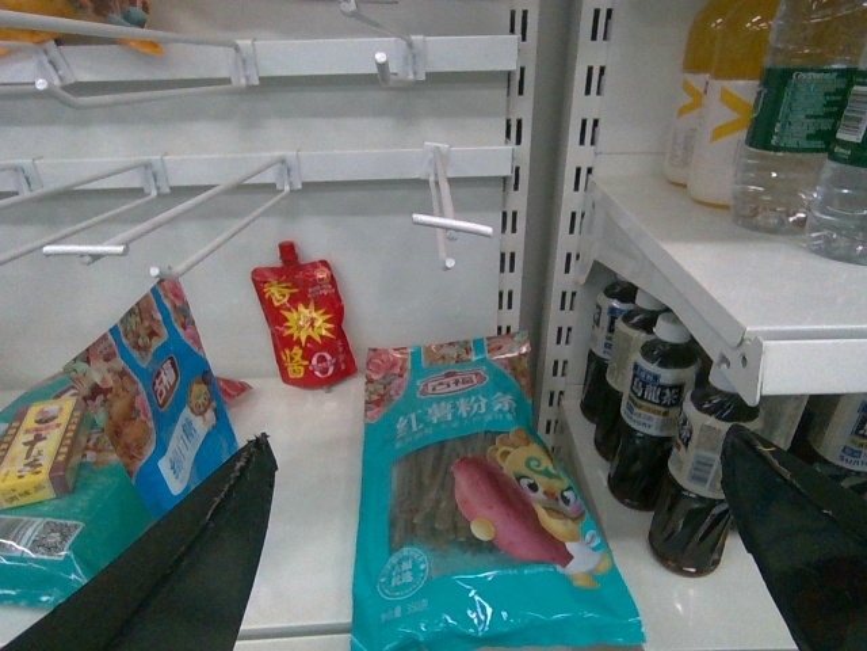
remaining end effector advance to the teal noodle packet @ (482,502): 23.7 cm
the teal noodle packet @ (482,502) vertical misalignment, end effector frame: 26.8 cm down
